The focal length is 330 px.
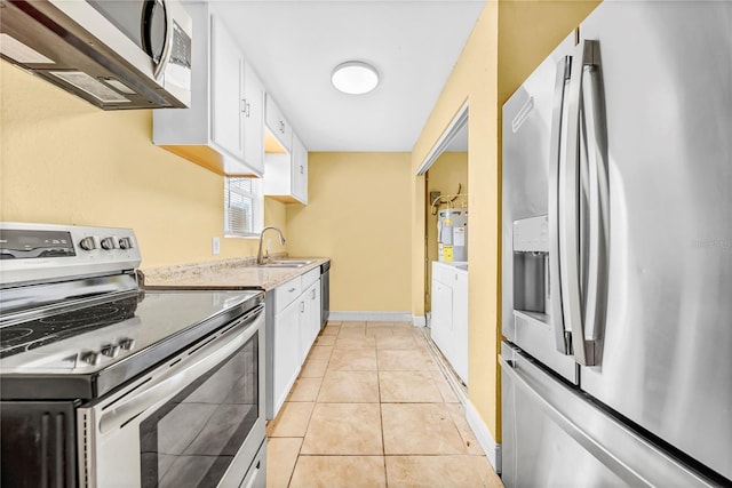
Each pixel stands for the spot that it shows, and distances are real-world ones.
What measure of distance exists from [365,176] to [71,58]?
378 centimetres

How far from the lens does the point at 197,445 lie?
0.89 meters

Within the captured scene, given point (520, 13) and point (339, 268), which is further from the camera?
point (339, 268)

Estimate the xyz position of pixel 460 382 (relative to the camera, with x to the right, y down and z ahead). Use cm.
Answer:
(74, 108, 256)

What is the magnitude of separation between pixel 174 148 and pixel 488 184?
1.68m

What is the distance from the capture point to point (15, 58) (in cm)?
89

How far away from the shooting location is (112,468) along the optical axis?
0.57m

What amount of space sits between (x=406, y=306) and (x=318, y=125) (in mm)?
2611

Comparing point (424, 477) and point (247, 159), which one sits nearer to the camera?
point (424, 477)

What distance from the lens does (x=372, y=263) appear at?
455 centimetres

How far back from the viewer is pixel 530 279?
4.30ft

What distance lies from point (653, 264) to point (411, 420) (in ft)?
5.71

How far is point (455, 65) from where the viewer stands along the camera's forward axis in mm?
2318

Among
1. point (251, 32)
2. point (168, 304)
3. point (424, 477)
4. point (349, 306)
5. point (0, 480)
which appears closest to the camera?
point (0, 480)

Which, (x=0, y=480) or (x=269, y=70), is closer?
(x=0, y=480)

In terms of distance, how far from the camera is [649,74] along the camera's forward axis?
0.70 meters

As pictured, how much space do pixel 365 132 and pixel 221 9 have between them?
6.92ft

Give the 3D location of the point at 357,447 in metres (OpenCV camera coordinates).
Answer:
(-0.05, 1.10, 1.78)

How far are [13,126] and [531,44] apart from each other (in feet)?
6.86

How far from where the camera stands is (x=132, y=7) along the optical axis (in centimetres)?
91

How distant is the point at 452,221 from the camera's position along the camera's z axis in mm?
3621

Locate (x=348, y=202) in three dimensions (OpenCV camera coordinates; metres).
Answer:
(-0.25, -0.57, 4.56)

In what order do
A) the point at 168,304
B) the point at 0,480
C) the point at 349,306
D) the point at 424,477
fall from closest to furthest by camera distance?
the point at 0,480 → the point at 168,304 → the point at 424,477 → the point at 349,306
